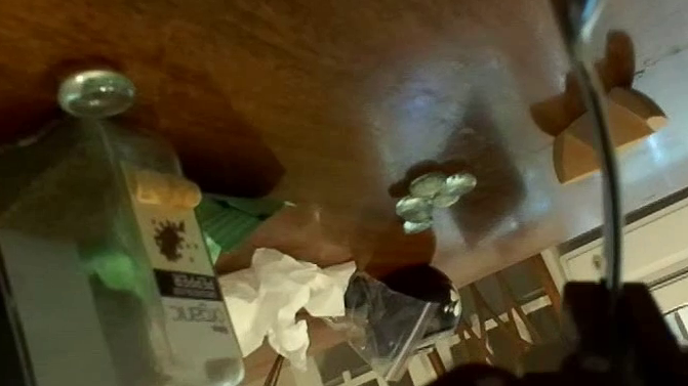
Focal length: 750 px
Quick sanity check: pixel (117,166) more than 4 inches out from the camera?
Yes.
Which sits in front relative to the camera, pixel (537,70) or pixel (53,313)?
pixel (53,313)
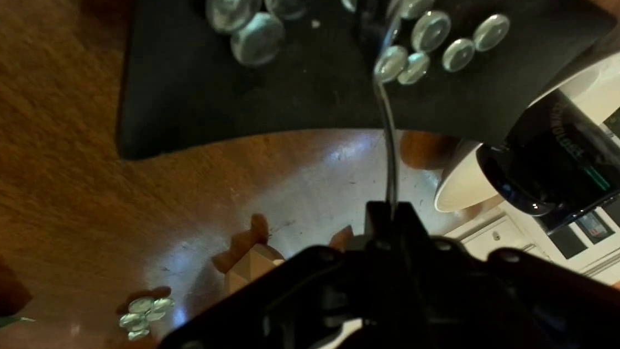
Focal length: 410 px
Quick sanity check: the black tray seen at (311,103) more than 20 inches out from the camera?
No.
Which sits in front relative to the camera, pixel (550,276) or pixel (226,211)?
pixel (550,276)
